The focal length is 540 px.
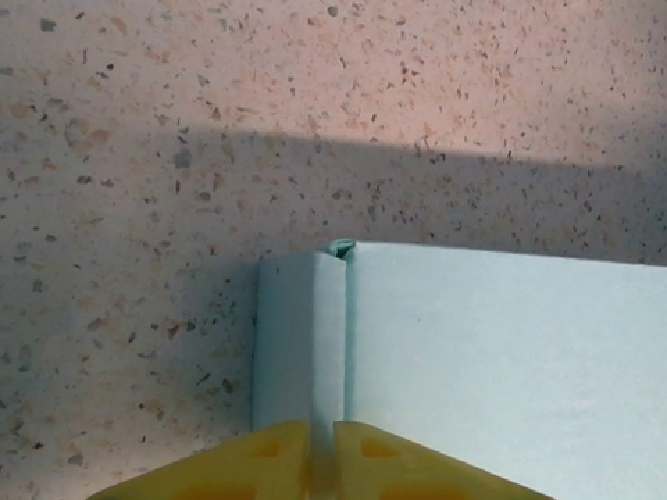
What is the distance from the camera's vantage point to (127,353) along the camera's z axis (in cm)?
11.5

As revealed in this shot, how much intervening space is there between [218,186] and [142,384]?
48mm

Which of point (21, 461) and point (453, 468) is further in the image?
point (21, 461)

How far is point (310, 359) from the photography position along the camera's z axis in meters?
0.10

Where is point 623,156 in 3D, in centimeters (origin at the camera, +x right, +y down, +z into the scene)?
(11.7, -3.8, 22.2)

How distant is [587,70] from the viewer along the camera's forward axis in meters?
0.21

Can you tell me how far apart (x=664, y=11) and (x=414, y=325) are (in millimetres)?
231

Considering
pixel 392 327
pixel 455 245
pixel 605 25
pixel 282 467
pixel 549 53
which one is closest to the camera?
pixel 282 467

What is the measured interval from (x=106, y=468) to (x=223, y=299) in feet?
0.14

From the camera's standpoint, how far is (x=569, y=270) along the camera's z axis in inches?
4.89

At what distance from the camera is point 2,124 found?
10.6 centimetres

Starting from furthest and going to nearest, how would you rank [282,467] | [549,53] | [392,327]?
[549,53] → [392,327] → [282,467]

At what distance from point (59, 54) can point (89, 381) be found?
0.228 ft

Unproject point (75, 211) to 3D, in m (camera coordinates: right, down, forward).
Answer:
(-0.054, -0.008, 0.112)

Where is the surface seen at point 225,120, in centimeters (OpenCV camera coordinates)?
(-2.6, -3.2, 13.1)

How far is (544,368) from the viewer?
117mm

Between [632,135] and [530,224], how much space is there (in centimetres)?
7.8

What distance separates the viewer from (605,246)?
211 millimetres

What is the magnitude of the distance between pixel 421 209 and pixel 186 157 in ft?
0.23

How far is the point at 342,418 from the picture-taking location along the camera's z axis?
94 mm

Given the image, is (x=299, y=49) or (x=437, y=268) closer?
(x=437, y=268)

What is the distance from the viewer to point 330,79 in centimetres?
14.8

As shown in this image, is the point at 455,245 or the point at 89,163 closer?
the point at 89,163
